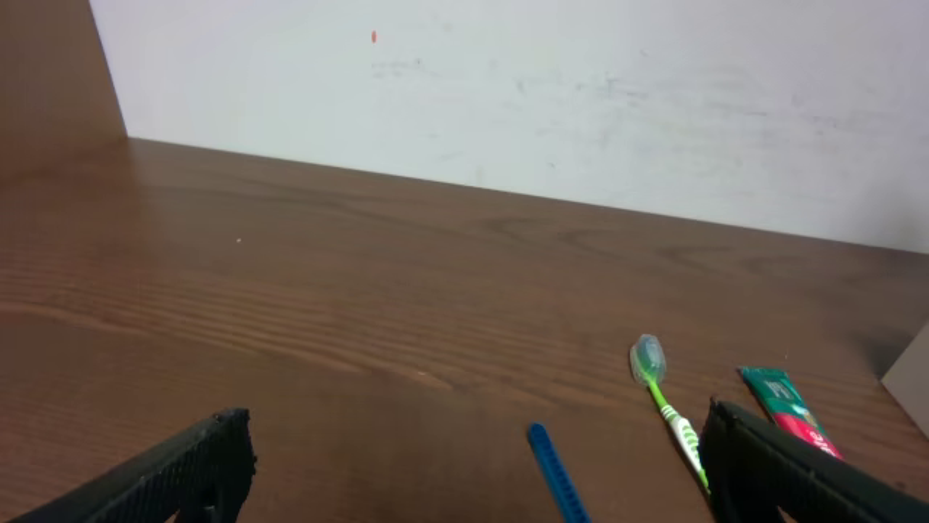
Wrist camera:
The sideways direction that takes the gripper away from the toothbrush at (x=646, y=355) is left.
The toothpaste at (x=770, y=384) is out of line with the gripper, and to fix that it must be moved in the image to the left.
